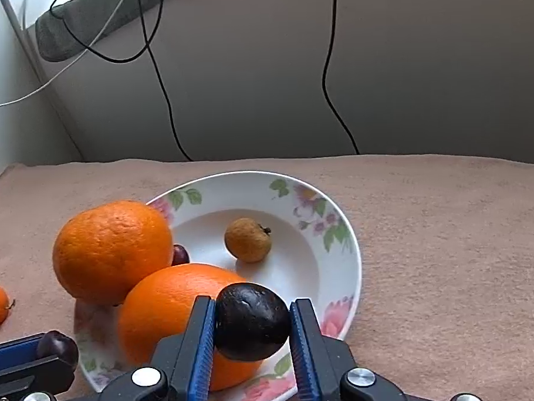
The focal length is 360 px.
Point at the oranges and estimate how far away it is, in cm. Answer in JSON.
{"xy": [175, 316], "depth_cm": 14.5}
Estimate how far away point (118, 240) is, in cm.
17.5
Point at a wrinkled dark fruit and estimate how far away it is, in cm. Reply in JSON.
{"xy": [252, 322], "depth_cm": 11.1}
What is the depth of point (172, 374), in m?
0.080
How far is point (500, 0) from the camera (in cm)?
25.0
